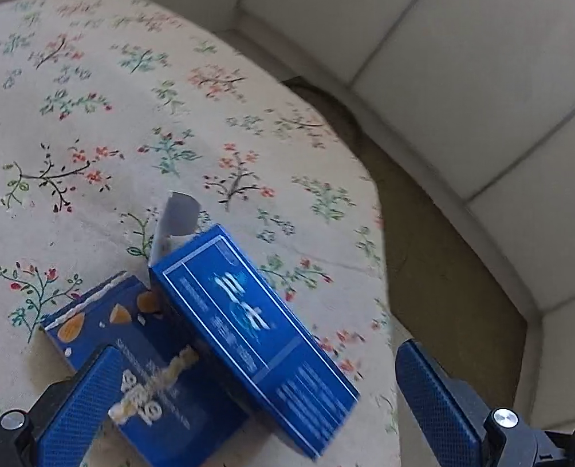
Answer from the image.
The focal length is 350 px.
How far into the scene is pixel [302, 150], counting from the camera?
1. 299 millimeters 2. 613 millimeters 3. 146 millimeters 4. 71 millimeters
1
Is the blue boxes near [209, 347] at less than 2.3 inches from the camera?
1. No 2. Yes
1
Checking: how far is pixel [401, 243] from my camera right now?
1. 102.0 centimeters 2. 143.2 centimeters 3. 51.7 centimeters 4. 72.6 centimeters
4
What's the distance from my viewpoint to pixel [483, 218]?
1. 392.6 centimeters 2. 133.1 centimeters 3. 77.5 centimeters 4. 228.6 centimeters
3
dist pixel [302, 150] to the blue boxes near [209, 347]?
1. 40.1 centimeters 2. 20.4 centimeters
2
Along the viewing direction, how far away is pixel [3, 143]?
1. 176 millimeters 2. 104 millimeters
1
